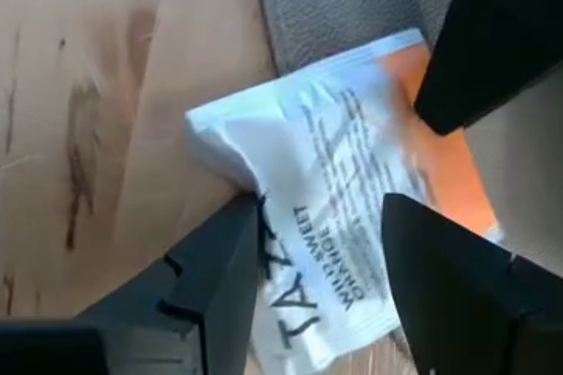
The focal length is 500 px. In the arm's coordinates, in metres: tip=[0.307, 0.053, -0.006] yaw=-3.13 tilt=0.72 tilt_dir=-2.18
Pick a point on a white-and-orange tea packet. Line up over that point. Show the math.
White-and-orange tea packet: at (341, 182)
Going straight down, the gripper lands at: (322, 211)
Offset right in the picture: about 0.004 m
Offset up in the picture: about 0.007 m
Picture right, in the arm's axes = (cos(yaw), sin(yaw)) = (cos(-3.13), sin(-3.13)) = (-1.000, -0.012)
Picture up, in the arm's axes = (-sin(yaw), cos(yaw)) = (0.012, -1.000)
Move = offset right * picture right + offset up * picture up = 0.004 * (-1.000, -0.012) + 0.007 * (0.012, -1.000) = (-0.004, -0.007) m
New position = tip + move = (0.307, 0.053) + (-0.004, -0.007) = (0.303, 0.046) m
Distance to move = sqrt((-0.004)^2 + (-0.007)^2) = 0.008 m
Lined up already (within 0.02 m)? 0.008 < 0.02, so yes
